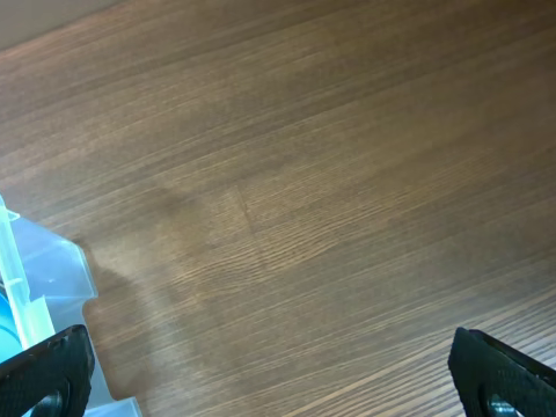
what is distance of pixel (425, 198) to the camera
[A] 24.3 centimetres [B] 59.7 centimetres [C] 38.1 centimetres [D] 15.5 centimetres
[C]
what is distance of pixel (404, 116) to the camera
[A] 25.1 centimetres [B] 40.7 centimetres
[B]
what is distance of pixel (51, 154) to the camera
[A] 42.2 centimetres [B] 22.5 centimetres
[A]
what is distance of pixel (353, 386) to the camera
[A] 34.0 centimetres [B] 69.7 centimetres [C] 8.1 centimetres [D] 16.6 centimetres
[A]
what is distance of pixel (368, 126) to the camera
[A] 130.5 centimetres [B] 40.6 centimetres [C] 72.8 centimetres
[B]
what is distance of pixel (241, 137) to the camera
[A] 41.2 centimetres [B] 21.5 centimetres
[A]
